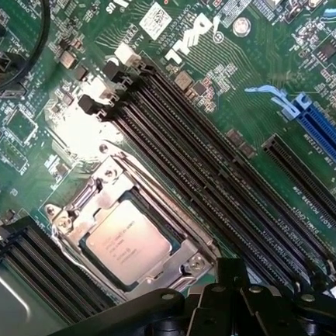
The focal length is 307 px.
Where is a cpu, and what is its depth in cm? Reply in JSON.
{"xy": [127, 240], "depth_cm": 17.2}
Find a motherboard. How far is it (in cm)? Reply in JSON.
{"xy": [282, 93], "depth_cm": 12.7}
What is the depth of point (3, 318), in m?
0.190
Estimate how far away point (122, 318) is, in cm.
9.1
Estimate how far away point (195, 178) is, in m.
0.156
